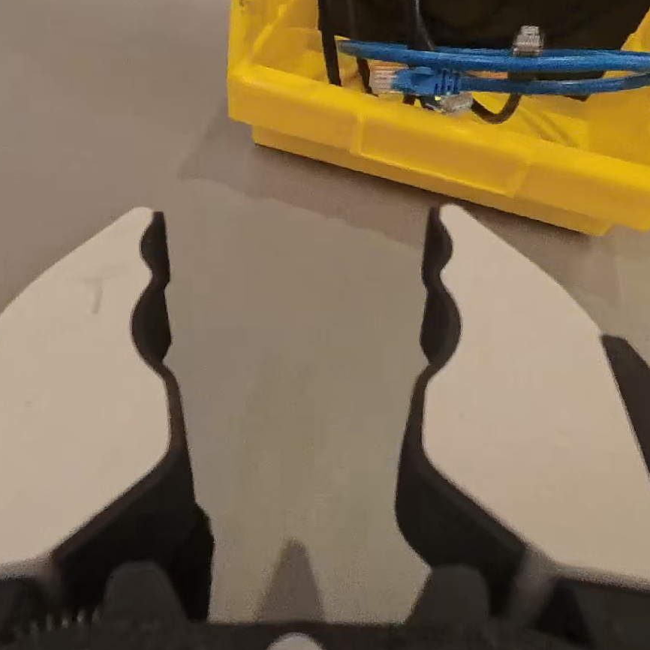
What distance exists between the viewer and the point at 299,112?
0.27m

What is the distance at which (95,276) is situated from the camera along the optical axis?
10.0 centimetres

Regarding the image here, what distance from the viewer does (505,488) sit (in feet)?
0.24

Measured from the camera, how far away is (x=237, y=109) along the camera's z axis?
27.6 centimetres

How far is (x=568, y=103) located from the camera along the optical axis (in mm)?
382

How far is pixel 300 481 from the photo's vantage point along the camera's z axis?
214mm

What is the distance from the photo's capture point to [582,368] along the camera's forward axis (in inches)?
3.44

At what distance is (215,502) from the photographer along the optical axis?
0.673 ft

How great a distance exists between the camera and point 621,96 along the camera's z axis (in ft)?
1.08
